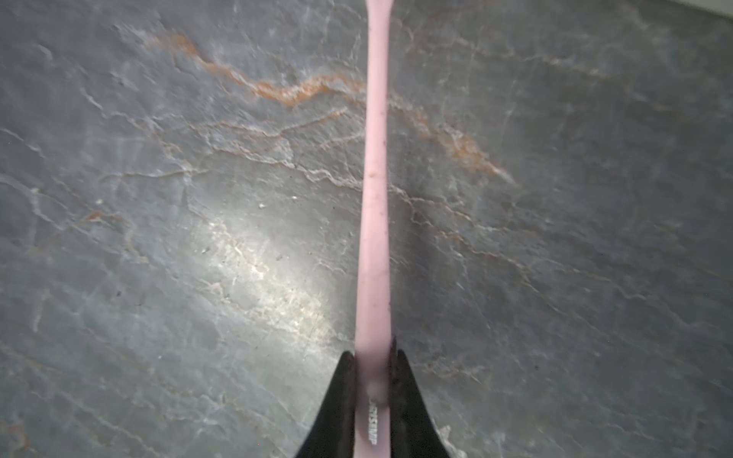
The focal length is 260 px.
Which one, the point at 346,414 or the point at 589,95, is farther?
the point at 589,95

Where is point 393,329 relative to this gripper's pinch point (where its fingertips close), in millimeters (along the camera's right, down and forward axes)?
(11, -4, 25)

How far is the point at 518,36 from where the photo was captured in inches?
4.26

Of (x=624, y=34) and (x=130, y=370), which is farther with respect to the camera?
(x=130, y=370)

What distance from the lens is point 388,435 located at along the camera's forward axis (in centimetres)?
8.1

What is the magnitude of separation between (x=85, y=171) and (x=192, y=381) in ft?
0.357

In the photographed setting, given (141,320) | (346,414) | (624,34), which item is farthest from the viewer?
(141,320)

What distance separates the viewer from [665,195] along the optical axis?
109mm

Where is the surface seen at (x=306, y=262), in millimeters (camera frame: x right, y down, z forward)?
(-29, 17, 121)

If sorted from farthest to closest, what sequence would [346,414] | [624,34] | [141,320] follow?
1. [141,320]
2. [624,34]
3. [346,414]

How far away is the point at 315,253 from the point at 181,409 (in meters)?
0.102

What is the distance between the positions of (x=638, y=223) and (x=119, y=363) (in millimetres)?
253

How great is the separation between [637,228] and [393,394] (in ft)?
0.405

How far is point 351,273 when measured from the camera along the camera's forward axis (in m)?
0.120

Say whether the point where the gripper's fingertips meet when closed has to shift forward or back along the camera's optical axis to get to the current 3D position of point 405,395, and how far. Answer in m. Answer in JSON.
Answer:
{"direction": "back", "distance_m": 0.024}

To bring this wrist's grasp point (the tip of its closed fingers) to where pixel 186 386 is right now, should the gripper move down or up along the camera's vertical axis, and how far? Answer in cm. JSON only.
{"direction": "down", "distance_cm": 2.6}

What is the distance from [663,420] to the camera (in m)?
0.115

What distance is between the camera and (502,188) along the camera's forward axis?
0.371 feet

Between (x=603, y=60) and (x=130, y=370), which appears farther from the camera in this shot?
(x=130, y=370)

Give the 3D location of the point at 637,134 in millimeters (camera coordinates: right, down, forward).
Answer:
(114, -35, 108)

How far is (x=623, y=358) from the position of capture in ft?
0.377

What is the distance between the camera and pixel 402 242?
11.7cm

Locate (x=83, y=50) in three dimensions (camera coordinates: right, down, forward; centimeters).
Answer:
(-13.4, -7.5, 12.1)

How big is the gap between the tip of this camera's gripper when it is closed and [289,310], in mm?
48

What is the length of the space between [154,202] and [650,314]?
0.232 metres

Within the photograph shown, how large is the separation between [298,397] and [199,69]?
0.152 meters

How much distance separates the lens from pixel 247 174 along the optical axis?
0.120 meters
